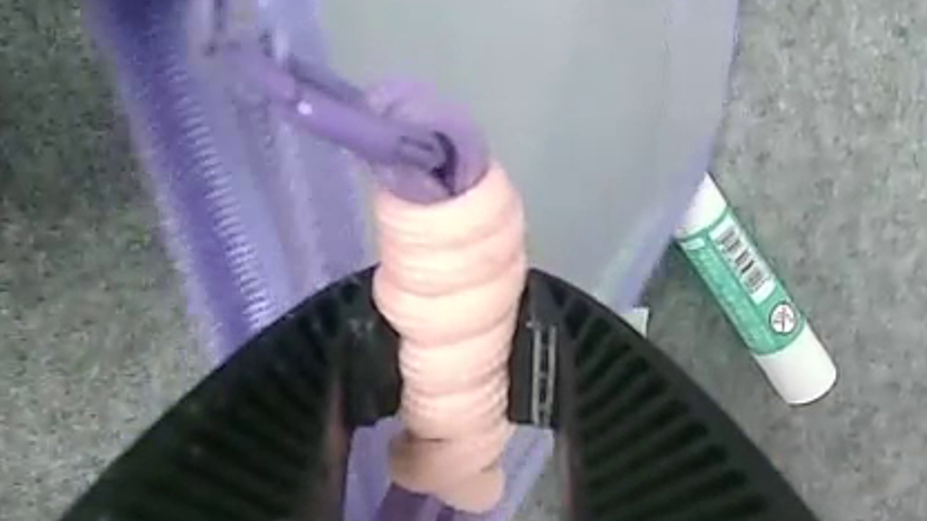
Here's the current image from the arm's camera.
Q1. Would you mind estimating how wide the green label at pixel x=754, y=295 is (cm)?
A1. about 1.9 cm

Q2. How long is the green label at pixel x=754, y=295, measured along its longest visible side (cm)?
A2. about 4.6 cm

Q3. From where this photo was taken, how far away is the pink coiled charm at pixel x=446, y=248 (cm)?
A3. about 11.7 cm

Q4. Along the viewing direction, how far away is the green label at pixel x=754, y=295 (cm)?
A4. about 32.0 cm

